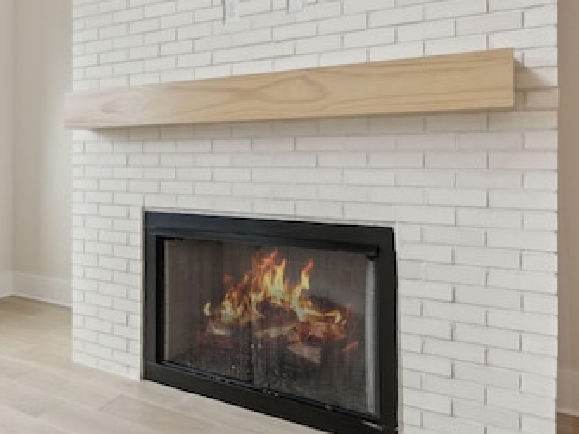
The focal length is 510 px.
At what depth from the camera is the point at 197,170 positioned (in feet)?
7.65

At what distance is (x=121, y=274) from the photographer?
2.53 meters

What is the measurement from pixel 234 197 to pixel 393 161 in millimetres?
699

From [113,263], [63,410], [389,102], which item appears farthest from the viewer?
[113,263]

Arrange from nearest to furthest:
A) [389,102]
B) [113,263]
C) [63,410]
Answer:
[389,102]
[63,410]
[113,263]

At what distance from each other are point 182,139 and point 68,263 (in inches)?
72.1

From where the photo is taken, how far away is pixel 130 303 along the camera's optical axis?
2519 millimetres

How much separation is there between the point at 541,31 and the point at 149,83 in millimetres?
1575

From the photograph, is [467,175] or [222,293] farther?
[222,293]

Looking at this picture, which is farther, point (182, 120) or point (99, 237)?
point (99, 237)

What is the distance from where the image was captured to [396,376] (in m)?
2.04

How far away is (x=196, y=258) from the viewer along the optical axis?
248 centimetres

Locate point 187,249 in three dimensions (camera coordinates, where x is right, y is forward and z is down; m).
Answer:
(-0.51, 2.48, 0.16)

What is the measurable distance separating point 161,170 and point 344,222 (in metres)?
0.92

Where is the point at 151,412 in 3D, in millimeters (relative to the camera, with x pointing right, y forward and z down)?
(-606, 2224, 835)

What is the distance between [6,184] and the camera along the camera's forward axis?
12.3ft

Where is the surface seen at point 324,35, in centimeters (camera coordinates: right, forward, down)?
(13, 204, -73)

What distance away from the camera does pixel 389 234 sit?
2.01 metres

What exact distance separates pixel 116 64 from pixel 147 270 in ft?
3.45

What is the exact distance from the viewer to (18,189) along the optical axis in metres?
3.78

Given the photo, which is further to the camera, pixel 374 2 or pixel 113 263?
pixel 113 263

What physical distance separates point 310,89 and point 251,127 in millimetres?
368

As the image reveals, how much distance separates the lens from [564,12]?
230 centimetres
